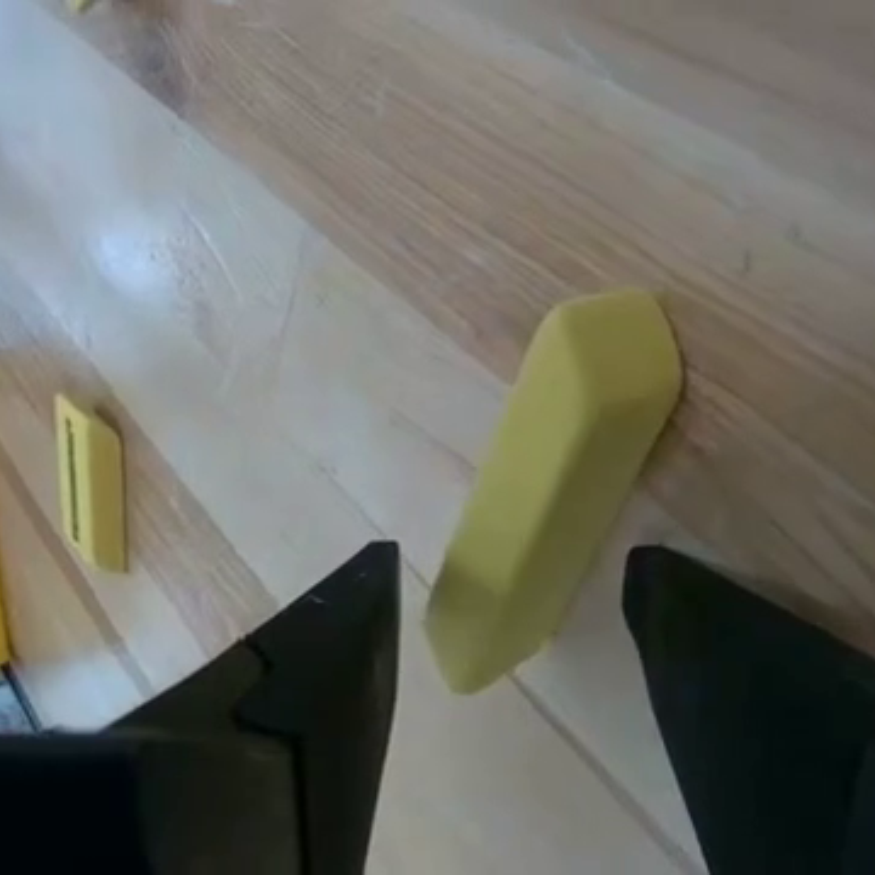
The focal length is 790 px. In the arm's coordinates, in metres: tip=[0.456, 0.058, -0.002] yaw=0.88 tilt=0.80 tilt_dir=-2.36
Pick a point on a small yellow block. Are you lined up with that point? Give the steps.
Small yellow block: at (555, 487)
Going straight down, the gripper lands at: (521, 574)
Offset right in the image ≈ 0.005 m
Offset up in the image ≈ 0.014 m
Image right, in the arm's axes = (cos(yaw), sin(yaw)) = (cos(0.88), sin(0.88)) = (0.637, 0.771)
Image up, in the arm's axes = (-sin(yaw), cos(yaw)) = (-0.771, 0.637)
Move = offset right × image right + offset up × image up = 0.005 × (0.637, 0.771) + 0.014 × (-0.771, 0.637) = (-0.008, 0.013) m
Target = tip + move = (0.456, 0.058) + (-0.008, 0.013) = (0.448, 0.071) m
Distance to move = √((-0.008)² + 0.013²) = 0.015 m
Lined up (within 0.02 m)? 0.015 < 0.02, so yes
